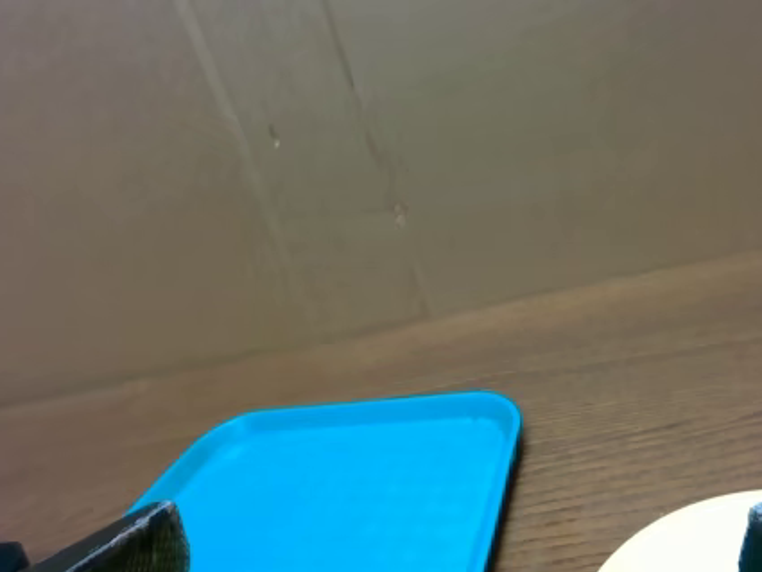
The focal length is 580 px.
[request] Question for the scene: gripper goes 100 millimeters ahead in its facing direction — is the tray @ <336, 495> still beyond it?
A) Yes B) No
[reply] A)
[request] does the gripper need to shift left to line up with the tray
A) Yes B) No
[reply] A)
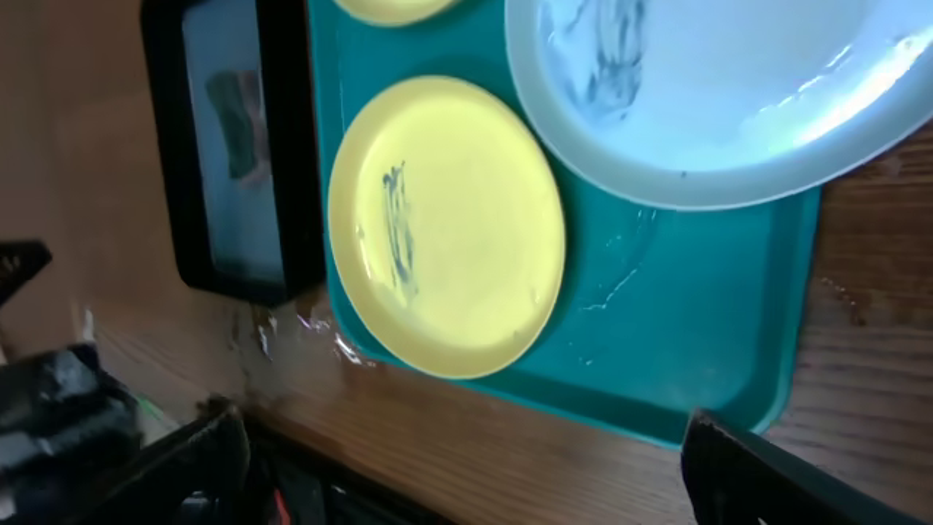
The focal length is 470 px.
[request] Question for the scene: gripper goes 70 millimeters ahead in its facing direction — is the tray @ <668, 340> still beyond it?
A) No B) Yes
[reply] B)
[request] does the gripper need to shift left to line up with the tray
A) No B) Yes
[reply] A)
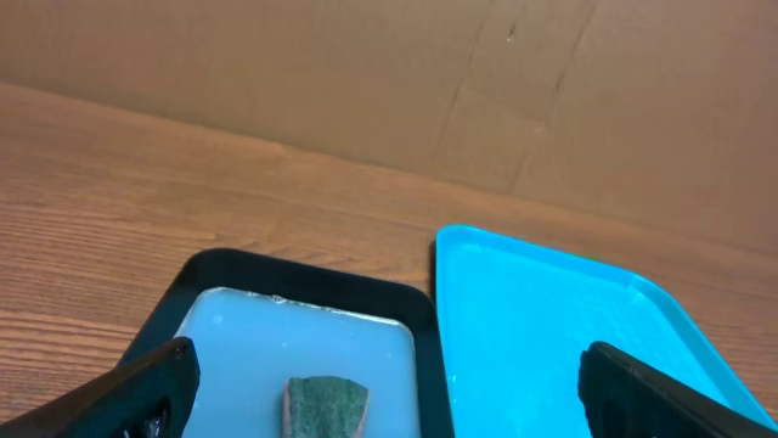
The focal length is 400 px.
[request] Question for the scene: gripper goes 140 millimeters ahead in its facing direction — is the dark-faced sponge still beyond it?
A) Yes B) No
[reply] B)
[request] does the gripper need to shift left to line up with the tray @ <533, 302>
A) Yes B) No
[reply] B)
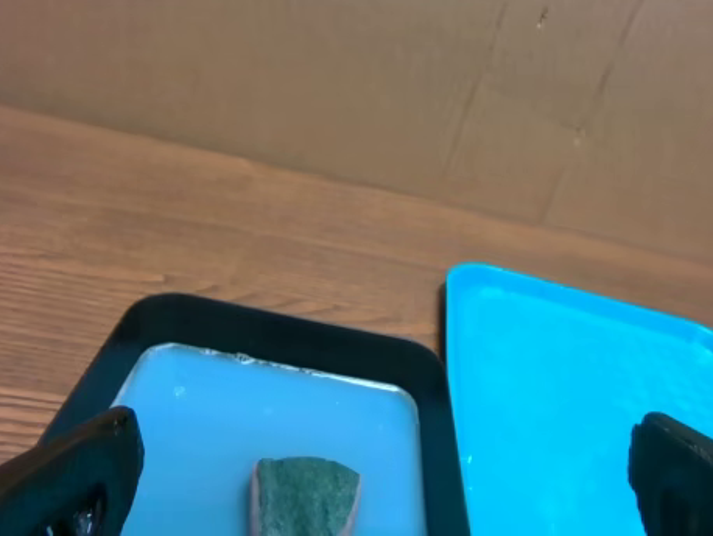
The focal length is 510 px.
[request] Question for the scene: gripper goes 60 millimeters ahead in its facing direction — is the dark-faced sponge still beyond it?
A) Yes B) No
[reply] A)
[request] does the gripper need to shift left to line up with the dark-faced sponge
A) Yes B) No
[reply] A)
